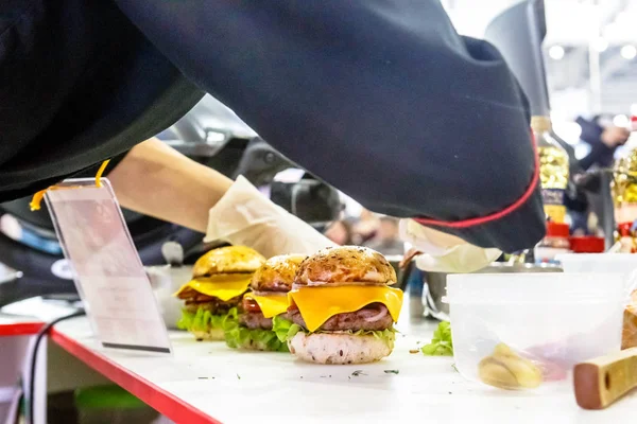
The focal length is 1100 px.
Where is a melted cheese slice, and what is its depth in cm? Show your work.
Position in the image: (342, 301)
Edges: (290, 300), (401, 297)
Apparent size = sqrt((401 - 290)^2 + (300 - 297)^2) = 111 px
Actual size ≈ 10.4 cm
Depth = focal length * actual size / apparent size = 1100 * 10.4 / 111 = 103.1 cm
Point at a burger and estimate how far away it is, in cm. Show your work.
Position in the image: (342, 307)
Edges: (296, 355), (386, 260)
Apparent size = sqrt((386 - 296)^2 + (355 - 260)^2) = 131 px
Actual size ≈ 12.3 cm
Depth = focal length * actual size / apparent size = 1100 * 12.3 / 131 = 103.3 cm
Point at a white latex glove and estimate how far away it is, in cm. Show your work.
Position in the image: (260, 224)
Edges: (212, 208), (334, 245)
Apparent size = sqrt((334 - 212)^2 + (245 - 208)^2) = 127 px
Actual size ≈ 16.7 cm
Depth = focal length * actual size / apparent size = 1100 * 16.7 / 127 = 144.6 cm
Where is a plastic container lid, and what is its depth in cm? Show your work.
Position in the image: (536, 288)
Edges: (447, 288), (627, 286)
Apparent size = sqrt((627 - 447)^2 + (288 - 286)^2) = 180 px
Actual size ≈ 13.7 cm
Depth = focal length * actual size / apparent size = 1100 * 13.7 / 180 = 83.7 cm
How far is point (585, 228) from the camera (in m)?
1.60
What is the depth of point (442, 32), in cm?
74.4
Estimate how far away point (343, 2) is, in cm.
72.7
